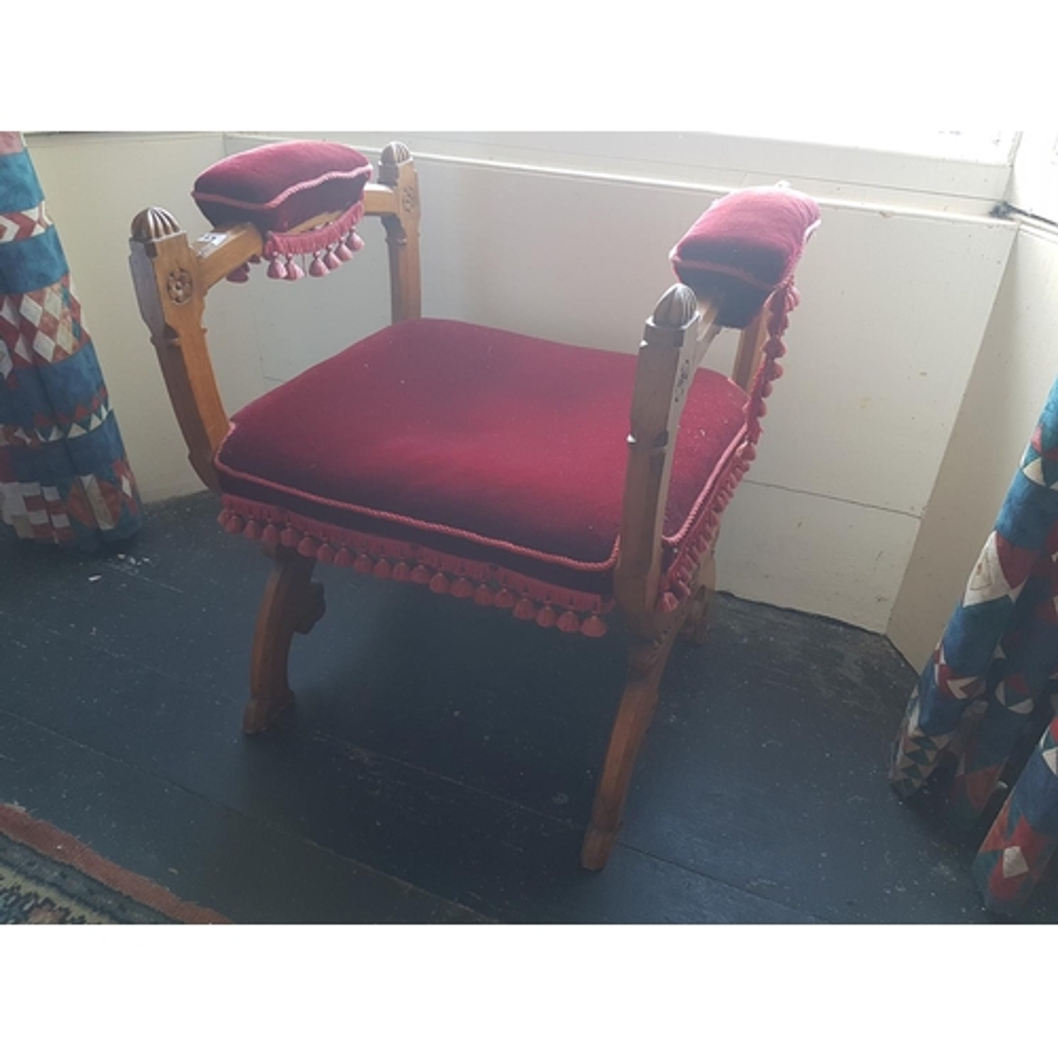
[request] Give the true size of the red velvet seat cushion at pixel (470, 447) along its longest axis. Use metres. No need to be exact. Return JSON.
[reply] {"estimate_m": 0.6}
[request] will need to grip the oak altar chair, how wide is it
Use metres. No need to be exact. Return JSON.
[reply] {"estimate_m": 0.7}
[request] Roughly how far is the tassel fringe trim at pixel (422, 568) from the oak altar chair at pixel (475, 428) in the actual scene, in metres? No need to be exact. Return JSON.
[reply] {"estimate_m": 0.2}
